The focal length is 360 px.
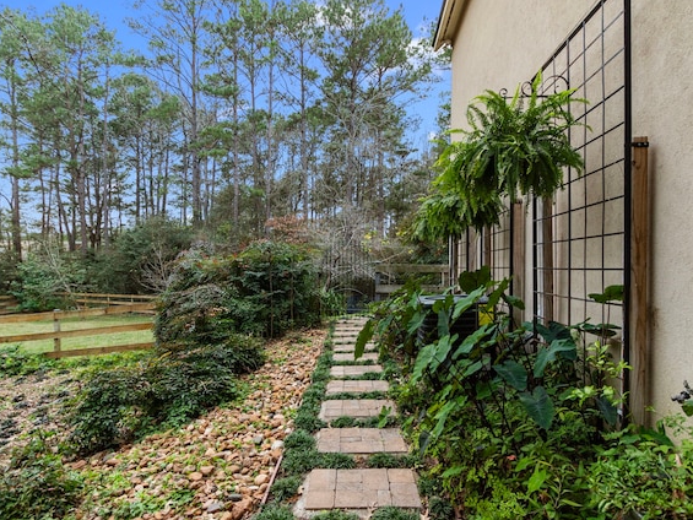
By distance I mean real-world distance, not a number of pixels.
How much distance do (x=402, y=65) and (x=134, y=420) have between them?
11461mm

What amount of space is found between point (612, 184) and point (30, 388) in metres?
6.12

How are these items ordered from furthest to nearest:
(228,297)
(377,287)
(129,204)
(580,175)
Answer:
1. (129,204)
2. (377,287)
3. (228,297)
4. (580,175)

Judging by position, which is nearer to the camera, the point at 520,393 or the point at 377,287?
the point at 520,393

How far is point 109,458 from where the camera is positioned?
2415 mm

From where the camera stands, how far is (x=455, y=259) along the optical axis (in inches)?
206

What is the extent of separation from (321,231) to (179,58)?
9.60m

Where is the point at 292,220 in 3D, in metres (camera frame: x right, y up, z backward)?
(-1.33, 0.99, -8.94)

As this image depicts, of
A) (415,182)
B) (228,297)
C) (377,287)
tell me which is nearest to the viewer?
(228,297)

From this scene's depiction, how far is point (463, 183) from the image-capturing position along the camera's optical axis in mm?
1985

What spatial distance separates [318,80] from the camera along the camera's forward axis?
1181cm

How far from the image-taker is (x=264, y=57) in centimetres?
1200

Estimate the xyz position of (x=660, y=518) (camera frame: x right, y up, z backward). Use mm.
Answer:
(874, -718, -998)

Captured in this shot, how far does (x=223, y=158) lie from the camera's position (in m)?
14.4

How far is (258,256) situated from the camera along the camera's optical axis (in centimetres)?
544

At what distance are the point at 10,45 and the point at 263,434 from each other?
17.1m

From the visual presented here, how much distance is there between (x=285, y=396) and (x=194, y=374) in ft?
2.99

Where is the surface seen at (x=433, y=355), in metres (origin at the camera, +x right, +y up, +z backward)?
(0.40, -0.43, -1.65)

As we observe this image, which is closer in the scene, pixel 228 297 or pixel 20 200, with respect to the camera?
pixel 228 297

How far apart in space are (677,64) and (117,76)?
57.6 ft

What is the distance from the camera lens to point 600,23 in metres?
1.90

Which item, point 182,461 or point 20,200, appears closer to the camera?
point 182,461

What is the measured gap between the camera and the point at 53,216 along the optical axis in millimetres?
16129
